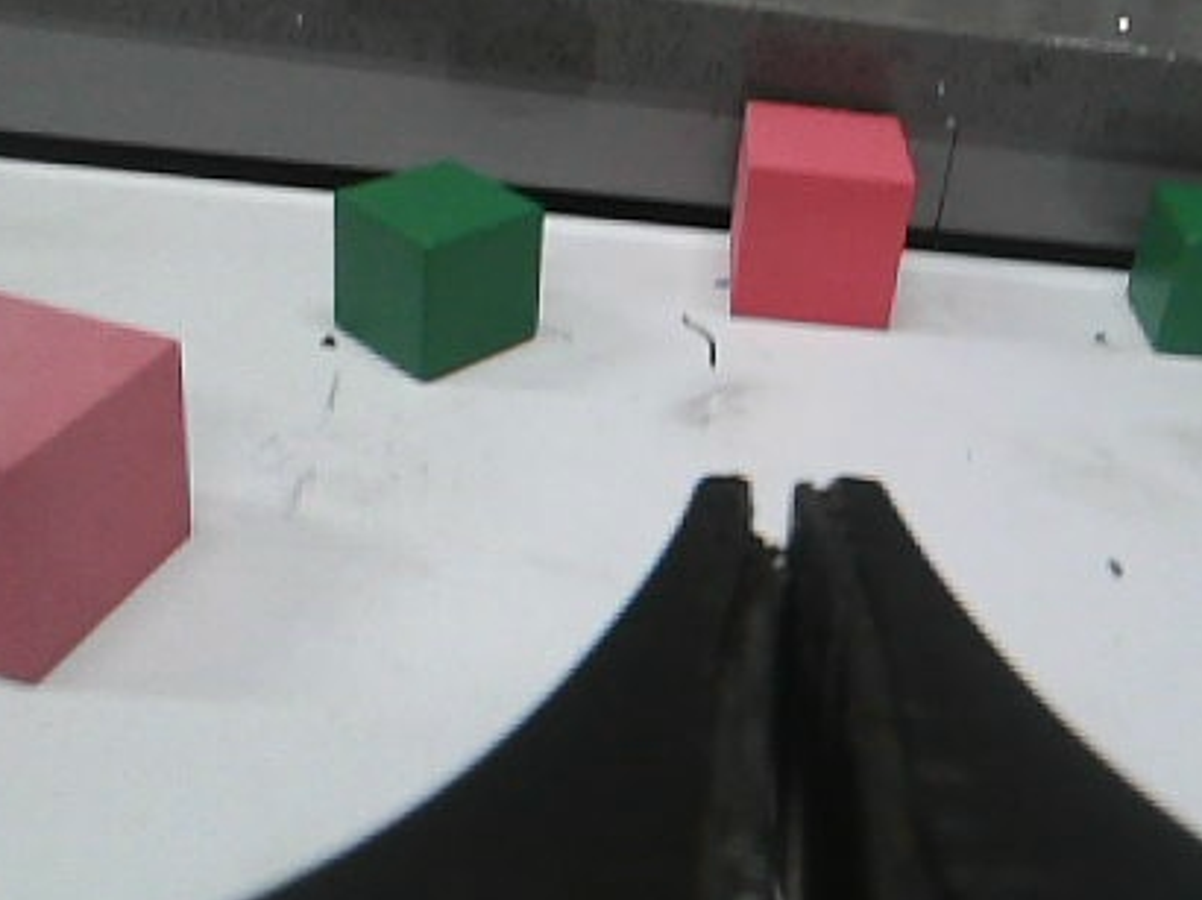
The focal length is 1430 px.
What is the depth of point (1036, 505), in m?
0.445
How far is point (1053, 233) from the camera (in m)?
0.598
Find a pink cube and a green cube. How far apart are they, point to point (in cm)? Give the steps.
Pink cube: at (24, 423), depth ≈ 31.8 cm
Green cube: at (435, 244), depth ≈ 44.0 cm
Gap across the image ≈ 7.1 cm
Depth gap = 44.0 − 31.8 = 12.2 cm
Straight-line distance = √(gap across the image² + depth gap²) = √(7.1² + 12.2²) = 14.1 cm
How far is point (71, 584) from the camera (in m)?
0.334
